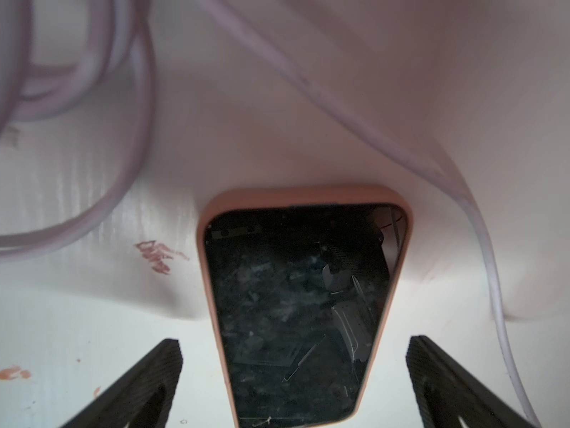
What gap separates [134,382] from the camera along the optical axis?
0.07 meters

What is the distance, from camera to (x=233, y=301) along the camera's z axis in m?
0.09

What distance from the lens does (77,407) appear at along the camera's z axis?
129 millimetres

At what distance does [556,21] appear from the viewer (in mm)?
68

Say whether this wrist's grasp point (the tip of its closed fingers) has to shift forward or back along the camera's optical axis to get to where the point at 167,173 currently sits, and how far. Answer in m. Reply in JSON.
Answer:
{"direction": "back", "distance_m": 0.017}

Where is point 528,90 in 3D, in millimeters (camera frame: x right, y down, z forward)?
(82, -39, 77)

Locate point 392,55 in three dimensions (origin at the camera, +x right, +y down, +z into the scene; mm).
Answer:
(32, -43, 69)

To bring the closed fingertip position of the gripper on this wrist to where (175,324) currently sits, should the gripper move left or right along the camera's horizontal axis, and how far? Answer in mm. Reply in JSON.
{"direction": "left", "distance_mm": 53}

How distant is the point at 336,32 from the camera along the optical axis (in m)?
0.07

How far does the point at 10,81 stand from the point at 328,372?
15.4cm

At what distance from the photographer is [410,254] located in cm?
10.6

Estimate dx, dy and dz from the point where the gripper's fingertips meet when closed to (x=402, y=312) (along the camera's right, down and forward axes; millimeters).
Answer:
(58, -1, 28)

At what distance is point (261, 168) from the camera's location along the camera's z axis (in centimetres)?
8.1

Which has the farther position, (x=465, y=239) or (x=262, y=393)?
(x=262, y=393)

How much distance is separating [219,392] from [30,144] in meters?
0.14

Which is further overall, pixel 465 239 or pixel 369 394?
pixel 369 394

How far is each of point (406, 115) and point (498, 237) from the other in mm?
77

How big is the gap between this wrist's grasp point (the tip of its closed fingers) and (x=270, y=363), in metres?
0.03

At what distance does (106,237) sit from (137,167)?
29mm

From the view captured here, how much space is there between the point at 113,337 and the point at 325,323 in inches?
3.68

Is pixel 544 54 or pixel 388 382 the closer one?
pixel 544 54

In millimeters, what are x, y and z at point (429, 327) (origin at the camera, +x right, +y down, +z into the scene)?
(82, 60, 132)

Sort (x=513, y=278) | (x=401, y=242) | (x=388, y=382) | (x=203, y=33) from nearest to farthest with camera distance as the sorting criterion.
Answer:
(x=203, y=33)
(x=401, y=242)
(x=513, y=278)
(x=388, y=382)

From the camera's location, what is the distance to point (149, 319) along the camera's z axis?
0.11 metres

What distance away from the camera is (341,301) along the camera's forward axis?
0.10 m

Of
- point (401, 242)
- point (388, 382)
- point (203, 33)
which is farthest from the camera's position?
point (388, 382)

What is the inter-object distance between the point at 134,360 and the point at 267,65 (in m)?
0.13
